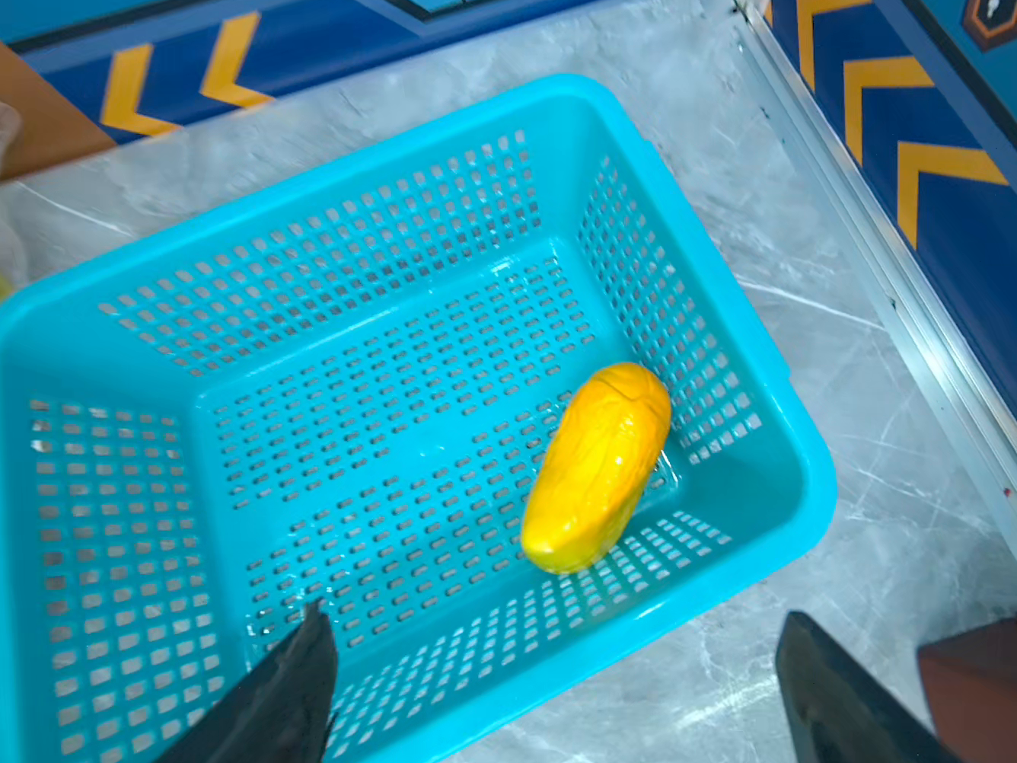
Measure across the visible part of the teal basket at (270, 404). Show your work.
True size ~ 26.3 cm
Edges: (230, 204), (457, 749)
Size in pixels = sqrt((457 - 230)**2 + (749 - 204)**2) = 590 px
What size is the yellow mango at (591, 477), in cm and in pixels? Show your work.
True size ~ 11.4 cm
Edges: (548, 571), (643, 368)
Size in pixels = sqrt((643 - 548)**2 + (571 - 368)**2) = 224 px
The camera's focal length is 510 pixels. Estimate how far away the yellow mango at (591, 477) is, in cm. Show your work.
Distance = focal length * true size / size in pixels = 510 * 11.4 / 224 = 26.0 cm
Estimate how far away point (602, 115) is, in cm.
28.6
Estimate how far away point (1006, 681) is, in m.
0.238
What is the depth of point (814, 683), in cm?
8.3
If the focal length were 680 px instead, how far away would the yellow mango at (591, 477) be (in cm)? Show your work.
Distance = focal length * true size / size in pixels = 680 * 11.4 / 224 = 34.6 cm
